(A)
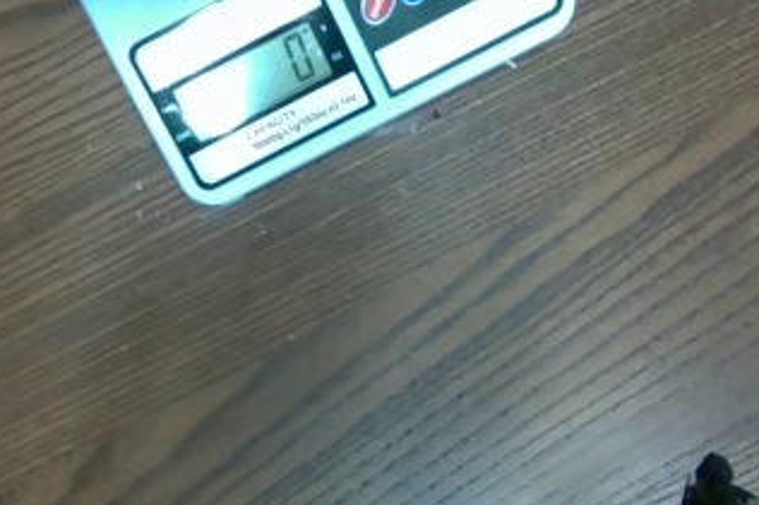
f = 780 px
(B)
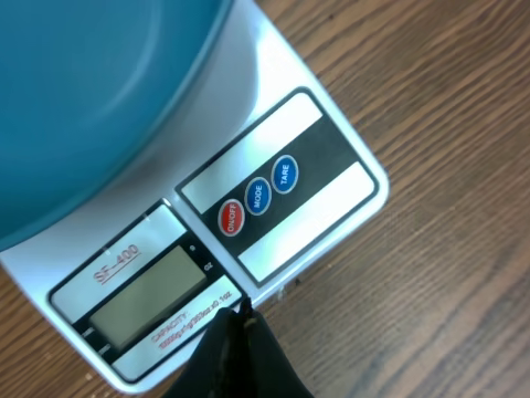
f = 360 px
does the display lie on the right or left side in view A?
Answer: Left.
